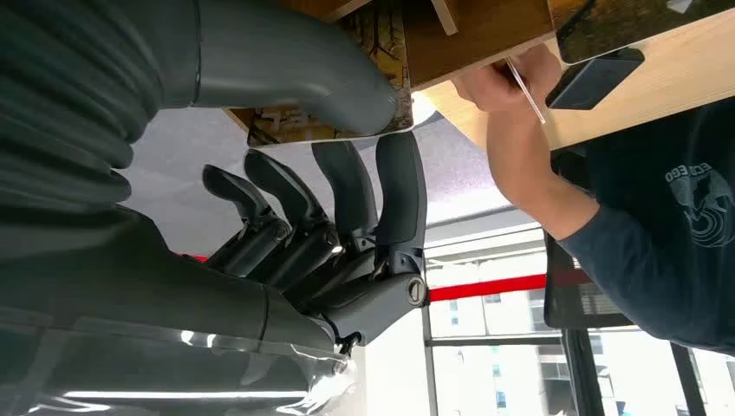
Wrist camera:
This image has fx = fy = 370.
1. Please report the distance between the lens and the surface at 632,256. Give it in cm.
42.9
